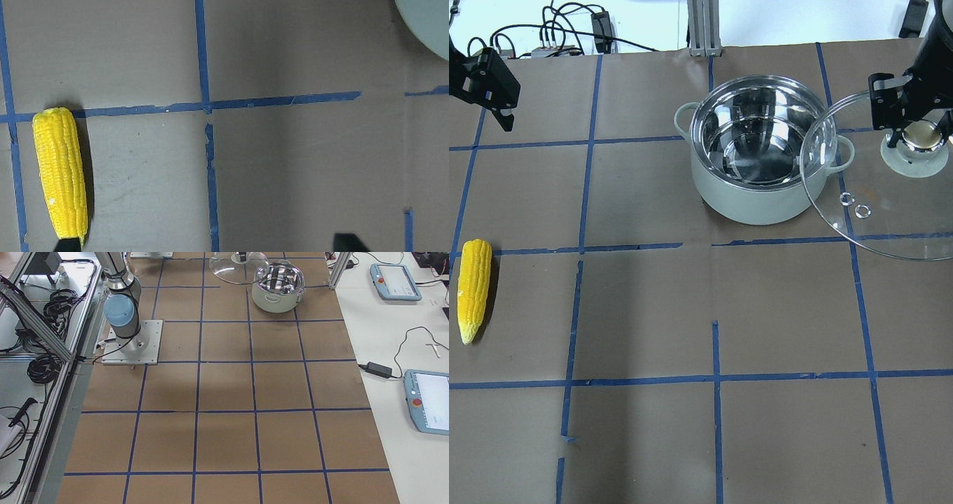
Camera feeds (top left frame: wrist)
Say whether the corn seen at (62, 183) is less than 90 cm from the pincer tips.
yes
